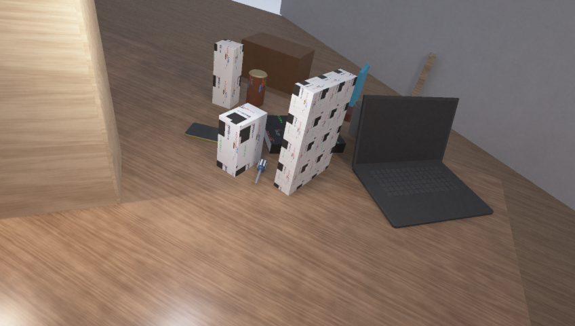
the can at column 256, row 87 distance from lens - 109.9 centimetres
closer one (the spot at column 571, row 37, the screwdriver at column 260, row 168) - the screwdriver at column 260, row 168
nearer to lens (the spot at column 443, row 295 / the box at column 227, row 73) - the spot at column 443, row 295
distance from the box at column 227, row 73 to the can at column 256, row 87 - 11.9 centimetres
